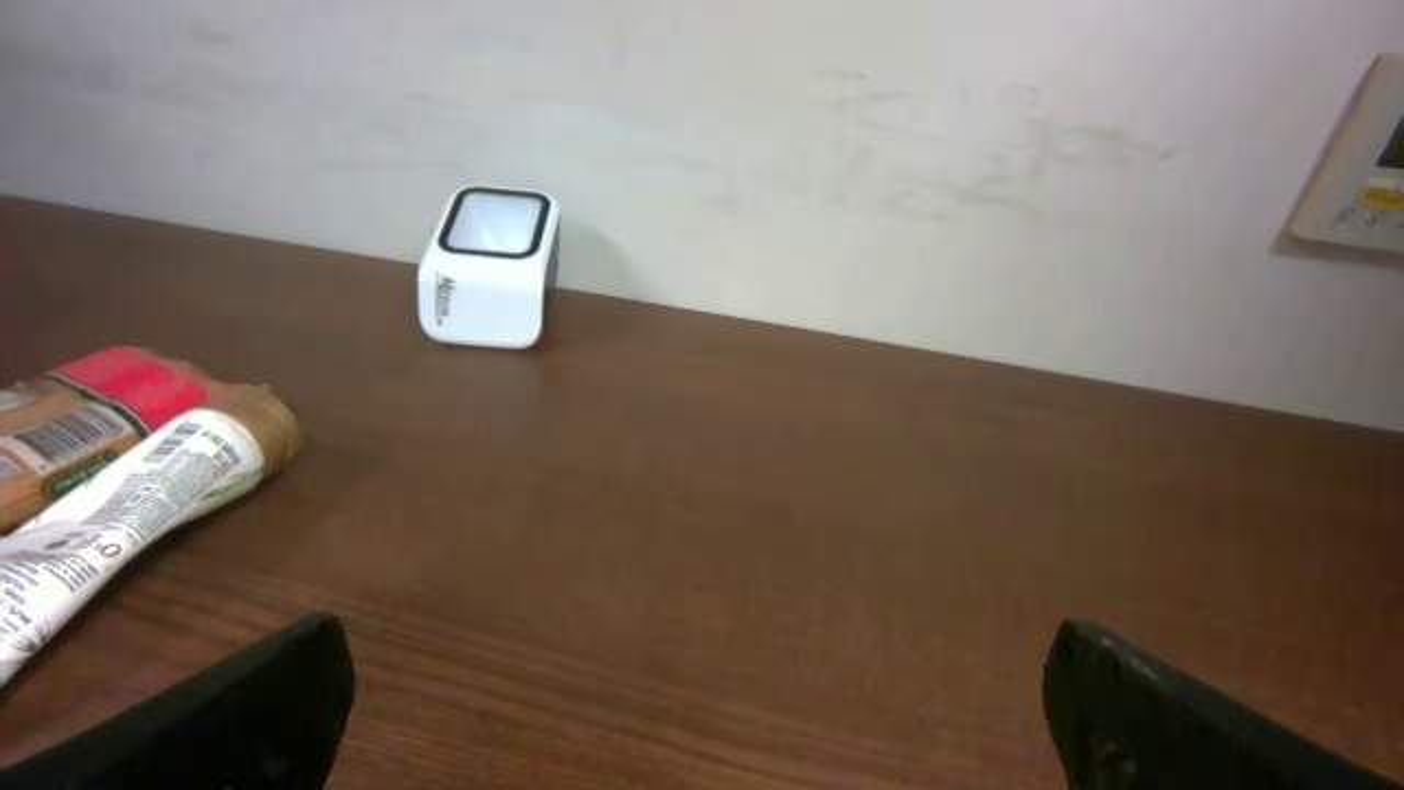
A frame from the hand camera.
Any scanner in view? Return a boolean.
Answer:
True
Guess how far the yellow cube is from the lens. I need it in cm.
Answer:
Yellow cube not visible
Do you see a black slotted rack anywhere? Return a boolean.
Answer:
False
